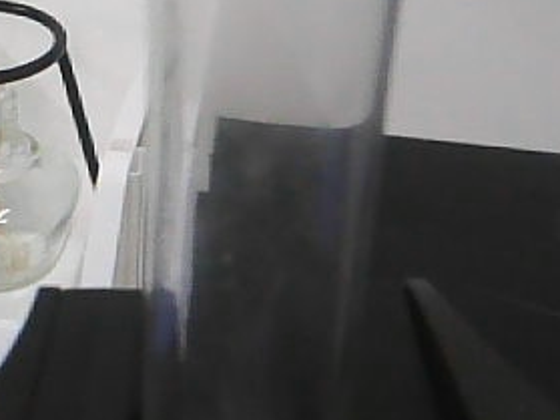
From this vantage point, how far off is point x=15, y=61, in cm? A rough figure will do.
47 cm
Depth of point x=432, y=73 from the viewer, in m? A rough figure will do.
0.61 m
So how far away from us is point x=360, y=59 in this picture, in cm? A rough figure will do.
9 cm
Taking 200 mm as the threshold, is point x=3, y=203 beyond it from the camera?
Yes
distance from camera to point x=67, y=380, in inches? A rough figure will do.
4 in
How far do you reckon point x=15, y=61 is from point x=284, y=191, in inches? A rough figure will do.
16 in
